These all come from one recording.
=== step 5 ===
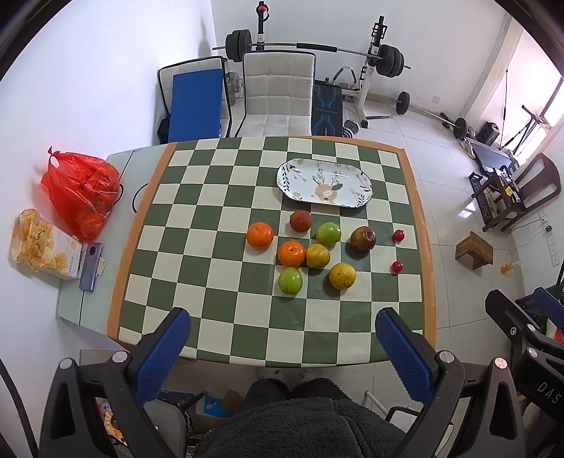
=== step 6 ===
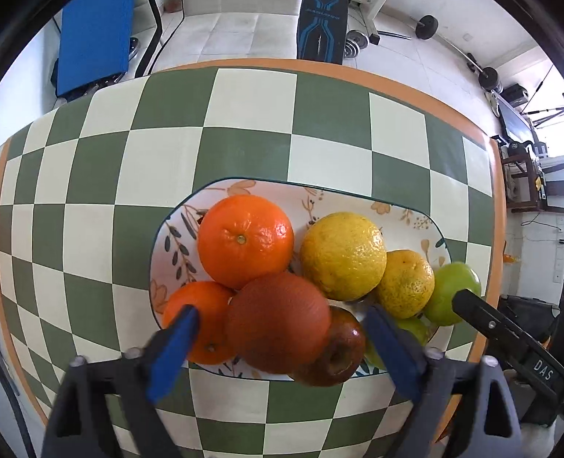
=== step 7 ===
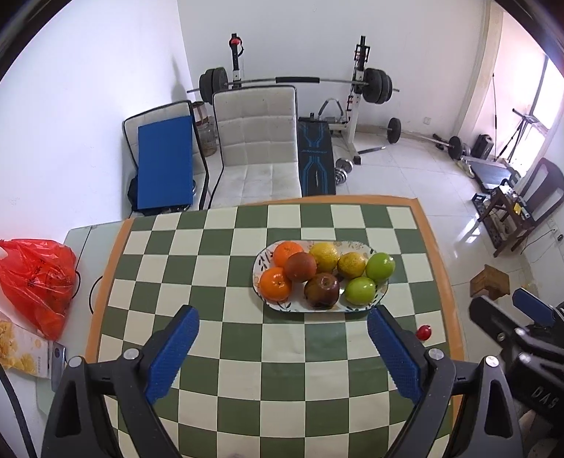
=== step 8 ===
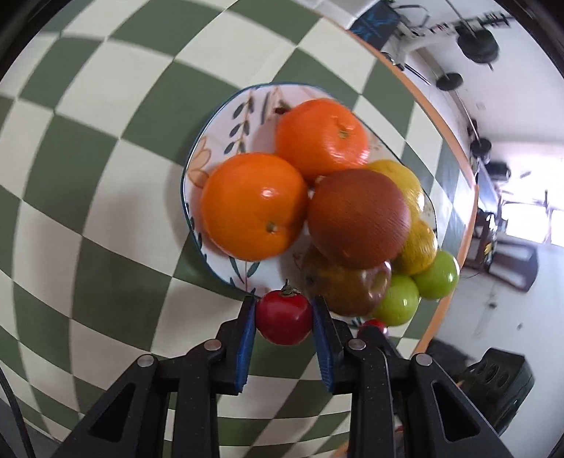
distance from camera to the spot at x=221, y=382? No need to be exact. 6 centimeters.
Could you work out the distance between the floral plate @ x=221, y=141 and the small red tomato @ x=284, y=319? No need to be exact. 11 centimeters.
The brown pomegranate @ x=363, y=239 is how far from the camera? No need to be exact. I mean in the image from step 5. 52 centimeters.
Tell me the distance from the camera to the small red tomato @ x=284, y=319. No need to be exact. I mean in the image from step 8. 11 centimeters.
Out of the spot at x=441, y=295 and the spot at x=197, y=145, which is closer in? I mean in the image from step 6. The spot at x=441, y=295.
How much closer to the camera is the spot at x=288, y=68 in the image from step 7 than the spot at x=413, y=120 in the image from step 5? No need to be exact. 42 centimeters.
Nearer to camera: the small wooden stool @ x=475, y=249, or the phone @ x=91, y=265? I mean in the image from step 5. The phone.
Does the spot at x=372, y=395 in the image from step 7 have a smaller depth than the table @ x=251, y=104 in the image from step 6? No.
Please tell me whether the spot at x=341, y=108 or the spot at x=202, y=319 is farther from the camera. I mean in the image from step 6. The spot at x=341, y=108.
